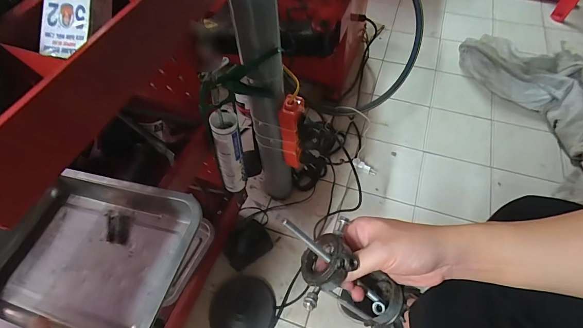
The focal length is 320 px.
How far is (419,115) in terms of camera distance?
44.32 inches

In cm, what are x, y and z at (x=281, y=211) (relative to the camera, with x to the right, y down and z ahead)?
(-2.8, 13.6, 91.9)

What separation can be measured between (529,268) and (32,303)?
57.0 centimetres

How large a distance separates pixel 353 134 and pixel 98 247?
817 millimetres

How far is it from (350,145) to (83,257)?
0.799 meters

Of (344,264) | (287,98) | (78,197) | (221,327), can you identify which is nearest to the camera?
(344,264)

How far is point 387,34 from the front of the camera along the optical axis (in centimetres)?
136.3

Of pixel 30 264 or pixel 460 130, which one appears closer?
pixel 30 264

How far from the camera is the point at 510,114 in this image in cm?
109.9

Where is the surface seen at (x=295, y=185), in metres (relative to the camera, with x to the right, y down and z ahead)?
(0.013, 0.066, 0.961)

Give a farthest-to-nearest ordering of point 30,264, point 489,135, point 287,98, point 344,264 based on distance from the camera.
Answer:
1. point 489,135
2. point 287,98
3. point 30,264
4. point 344,264

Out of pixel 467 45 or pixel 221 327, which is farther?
pixel 467 45

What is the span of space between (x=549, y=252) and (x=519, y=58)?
3.522 ft

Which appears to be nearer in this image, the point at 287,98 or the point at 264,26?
the point at 264,26

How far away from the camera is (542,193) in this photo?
93.3 cm

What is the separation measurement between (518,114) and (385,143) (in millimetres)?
486

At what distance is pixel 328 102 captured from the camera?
1.126 m

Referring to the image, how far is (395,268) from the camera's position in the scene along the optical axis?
275 millimetres

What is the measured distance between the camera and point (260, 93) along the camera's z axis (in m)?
0.561

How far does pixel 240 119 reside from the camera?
113.3 centimetres

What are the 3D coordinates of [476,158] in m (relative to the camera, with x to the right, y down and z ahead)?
(0.584, -0.019, 1.004)

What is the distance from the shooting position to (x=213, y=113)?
0.563 metres

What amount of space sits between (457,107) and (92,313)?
1180mm
